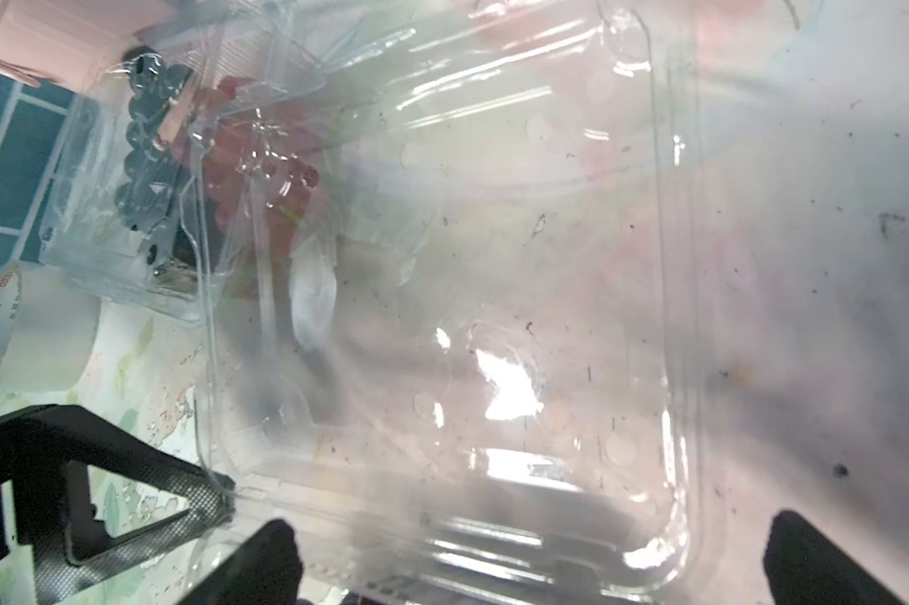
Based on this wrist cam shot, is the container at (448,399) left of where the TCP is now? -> Yes
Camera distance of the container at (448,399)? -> 7.7 in
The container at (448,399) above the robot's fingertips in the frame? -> Yes
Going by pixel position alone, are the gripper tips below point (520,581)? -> No
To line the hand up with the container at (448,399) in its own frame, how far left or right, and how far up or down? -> Left by 1.1 in, then down by 1.9 in
